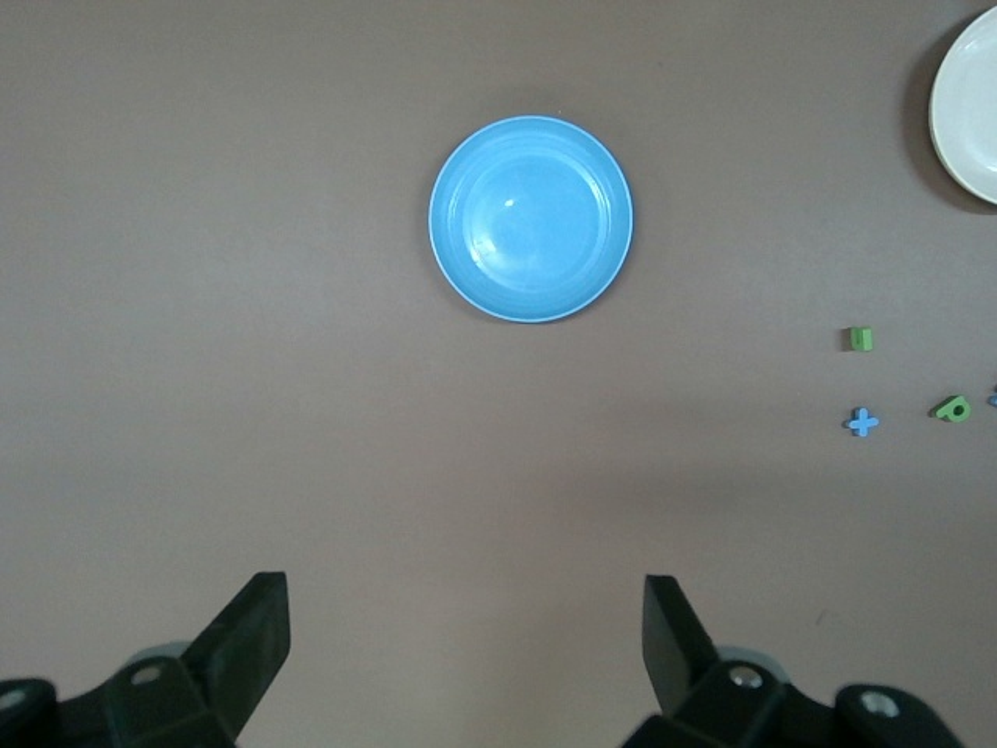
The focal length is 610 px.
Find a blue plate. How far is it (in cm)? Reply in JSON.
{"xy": [531, 206], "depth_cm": 61.0}
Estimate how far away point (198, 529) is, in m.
0.652
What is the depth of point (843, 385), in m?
0.628
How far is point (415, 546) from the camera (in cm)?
65.1
